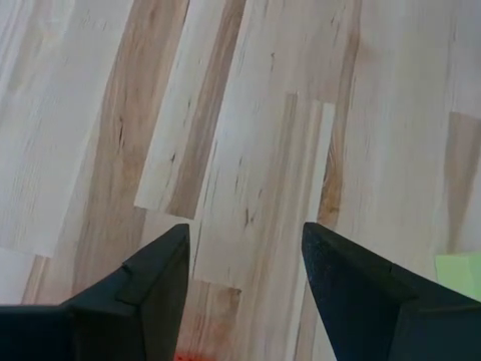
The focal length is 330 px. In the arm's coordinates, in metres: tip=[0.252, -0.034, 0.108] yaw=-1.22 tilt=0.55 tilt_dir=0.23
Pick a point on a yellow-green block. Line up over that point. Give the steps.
Yellow-green block: pixel (475, 274)
Going straight down, the gripper lands at: (223, 245)
Error right in the image ≈ 0.162 m
Error up in the image ≈ -0.020 m
Image right, in the arm's axes = (cos(yaw), sin(yaw)) = (cos(-1.22), sin(-1.22)) = (0.344, -0.939)
Image up, in the arm's axes = (-sin(yaw), cos(yaw)) = (0.939, 0.344)
Move = error right × image right + error up × image up = 0.162 × (0.344, -0.939) + (-0.020) × (0.939, 0.344) = (0.037, -0.159) m
New position = tip + move = (0.252, -0.034) + (0.037, -0.159) = (0.289, -0.193) m
Distance to move = √(0.037² + (-0.159)²) = 0.163 m
Lined up to begin with (within 0.02 m)? 0.163 ≥ 0.02, so no
